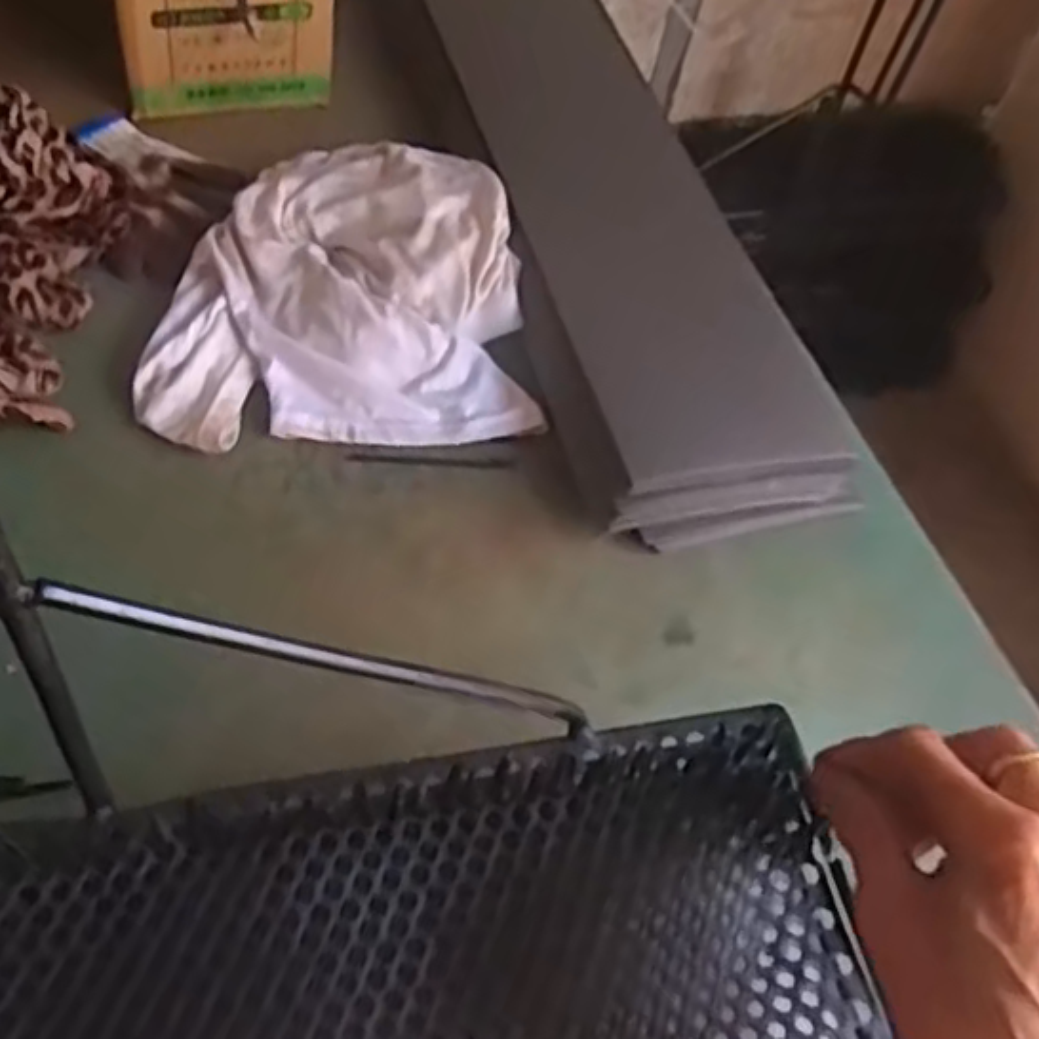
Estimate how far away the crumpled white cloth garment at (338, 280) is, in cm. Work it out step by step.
Endpoints: (132, 408), (540, 408)
Physical span ≈ 27.5 cm
Apparent span = 540 - 132 = 408 px
Focal length ≈ 1060 px
Distance from the camera = focal length * physical span / apparent span = 1060 * 27.5 / 408 = 71.4 cm
